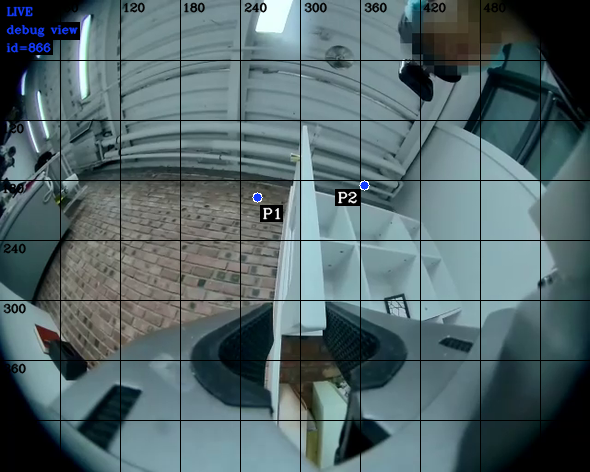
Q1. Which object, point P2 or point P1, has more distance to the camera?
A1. point P2

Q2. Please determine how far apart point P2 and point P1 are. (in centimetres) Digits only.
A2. 107.7

